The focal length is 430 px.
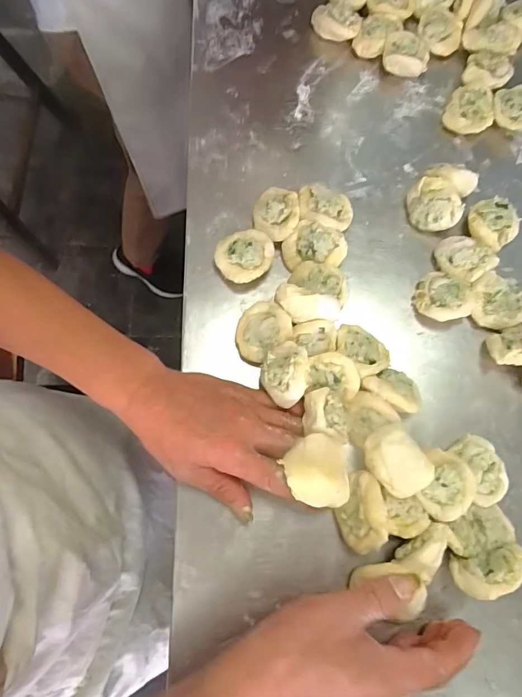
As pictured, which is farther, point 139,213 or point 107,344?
point 139,213

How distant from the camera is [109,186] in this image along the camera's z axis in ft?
4.945

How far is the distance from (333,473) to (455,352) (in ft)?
0.602

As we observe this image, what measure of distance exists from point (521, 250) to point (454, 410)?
7.06 inches

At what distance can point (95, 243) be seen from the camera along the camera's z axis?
1.426 meters

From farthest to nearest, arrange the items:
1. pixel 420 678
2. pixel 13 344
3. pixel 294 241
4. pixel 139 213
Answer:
pixel 139 213, pixel 294 241, pixel 13 344, pixel 420 678

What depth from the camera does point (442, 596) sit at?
0.370 m

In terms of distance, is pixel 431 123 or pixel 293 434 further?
pixel 431 123

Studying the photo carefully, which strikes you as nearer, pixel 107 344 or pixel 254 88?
pixel 107 344

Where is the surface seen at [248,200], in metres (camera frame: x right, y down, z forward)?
(-0.013, -0.155, 0.455)

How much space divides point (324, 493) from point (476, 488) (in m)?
0.134

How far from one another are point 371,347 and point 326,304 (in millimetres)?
58

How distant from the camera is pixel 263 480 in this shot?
0.339 meters

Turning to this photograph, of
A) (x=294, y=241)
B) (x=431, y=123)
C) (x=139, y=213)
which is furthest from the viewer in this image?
(x=139, y=213)

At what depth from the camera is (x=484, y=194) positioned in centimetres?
45.5

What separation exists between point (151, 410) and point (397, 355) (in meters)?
0.235

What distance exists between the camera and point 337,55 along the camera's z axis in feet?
1.685

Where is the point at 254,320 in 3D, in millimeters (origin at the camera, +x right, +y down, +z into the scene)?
(-6, -26, 399)

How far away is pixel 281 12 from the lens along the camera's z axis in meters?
0.538

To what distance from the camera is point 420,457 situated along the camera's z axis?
348mm

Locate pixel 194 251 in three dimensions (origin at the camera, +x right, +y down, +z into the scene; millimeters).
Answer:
(-68, -98, 439)

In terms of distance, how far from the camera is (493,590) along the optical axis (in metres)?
0.323

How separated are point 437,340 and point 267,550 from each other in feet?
0.816
